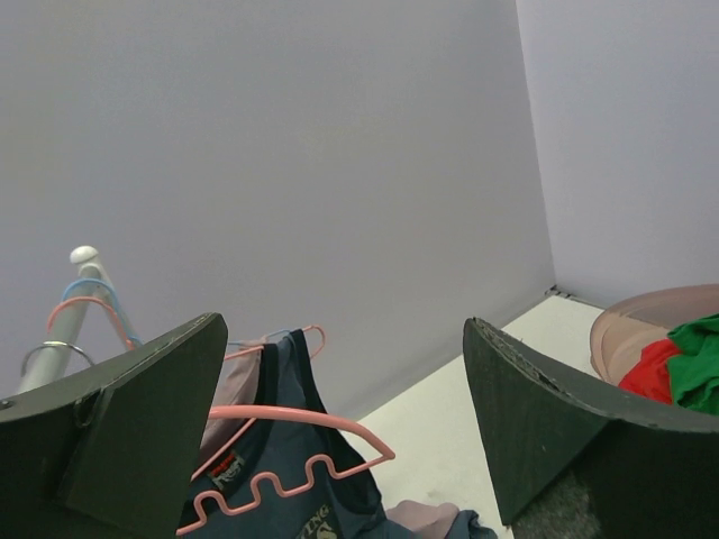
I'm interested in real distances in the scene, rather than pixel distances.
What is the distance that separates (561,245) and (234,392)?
3.035ft

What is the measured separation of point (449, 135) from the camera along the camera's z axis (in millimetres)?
946

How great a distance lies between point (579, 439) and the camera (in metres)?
0.071

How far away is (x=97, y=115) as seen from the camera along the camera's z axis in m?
0.648

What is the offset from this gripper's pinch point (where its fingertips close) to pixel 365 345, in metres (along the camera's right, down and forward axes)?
(0.024, 0.137, 0.819)

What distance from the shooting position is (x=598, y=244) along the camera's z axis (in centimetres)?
104.3

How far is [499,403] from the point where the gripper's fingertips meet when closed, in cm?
5.8

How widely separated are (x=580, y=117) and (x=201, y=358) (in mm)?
1042

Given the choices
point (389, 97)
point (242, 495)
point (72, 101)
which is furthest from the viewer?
point (389, 97)

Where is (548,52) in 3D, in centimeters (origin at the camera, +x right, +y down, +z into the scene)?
(41.5, -48.2, 94.7)

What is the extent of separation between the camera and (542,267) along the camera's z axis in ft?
3.857

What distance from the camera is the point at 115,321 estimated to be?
1.791 feet

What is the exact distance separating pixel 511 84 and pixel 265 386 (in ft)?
2.838

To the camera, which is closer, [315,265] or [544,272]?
[315,265]

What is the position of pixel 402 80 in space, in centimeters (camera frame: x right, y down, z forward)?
(9.0, -38.3, 86.6)

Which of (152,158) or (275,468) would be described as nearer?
(275,468)

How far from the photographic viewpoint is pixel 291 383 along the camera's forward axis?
21.42 inches

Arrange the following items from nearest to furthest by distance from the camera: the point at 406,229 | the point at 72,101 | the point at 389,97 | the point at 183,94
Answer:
the point at 72,101
the point at 183,94
the point at 389,97
the point at 406,229

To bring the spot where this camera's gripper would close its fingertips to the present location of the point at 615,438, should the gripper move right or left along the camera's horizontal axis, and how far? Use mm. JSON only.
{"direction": "right", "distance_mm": 41}

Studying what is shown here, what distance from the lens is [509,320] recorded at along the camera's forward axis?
45.65 inches

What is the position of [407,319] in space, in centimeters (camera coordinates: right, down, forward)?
(11.4, 10.2, 100.6)

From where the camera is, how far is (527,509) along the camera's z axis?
9.2 cm

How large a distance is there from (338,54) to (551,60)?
48.6 cm

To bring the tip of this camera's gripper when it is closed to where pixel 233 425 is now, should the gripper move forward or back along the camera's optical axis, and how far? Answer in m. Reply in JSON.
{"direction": "forward", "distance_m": 0.400}

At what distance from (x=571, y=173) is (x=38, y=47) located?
103.0cm

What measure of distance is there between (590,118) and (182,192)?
83.3 centimetres

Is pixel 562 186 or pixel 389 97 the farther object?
pixel 562 186
